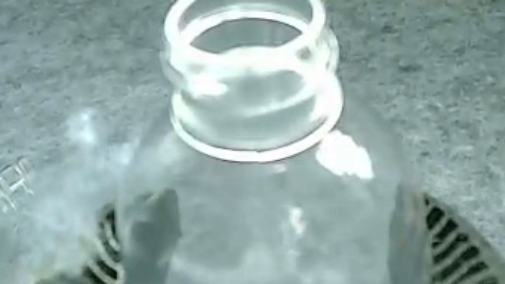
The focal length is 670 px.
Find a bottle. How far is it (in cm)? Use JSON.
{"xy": [273, 225], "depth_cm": 9.5}
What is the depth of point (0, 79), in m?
0.331
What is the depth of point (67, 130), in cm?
29.4
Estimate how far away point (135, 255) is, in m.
0.103
